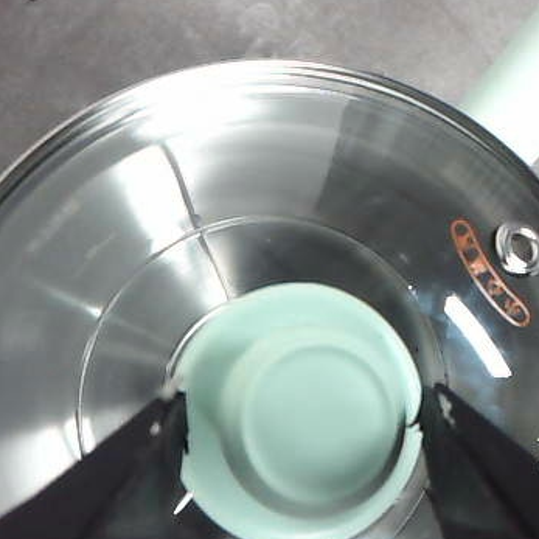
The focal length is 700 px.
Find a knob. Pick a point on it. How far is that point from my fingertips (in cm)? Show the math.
Where the fingertips would meet: pixel (312, 409), depth ≈ 12.3 cm
Knob: pixel (305, 412), depth ≈ 10.5 cm
Forward = object depth - fingertip depth = 10.5 - 12.3 = -1.8 cm
Right of the fingertips ≈ -0.1 cm
Down from the fingertips ≈ -0.4 cm
Total distance = sqrt(forward^2 + right^2 + down^2) = sqrt((-1.8)^2 + (-0.1)^2 + (-0.4)^2) = 1.8 cm
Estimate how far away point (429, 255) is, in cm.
17.3
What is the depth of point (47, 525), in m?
0.080
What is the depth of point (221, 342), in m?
0.116
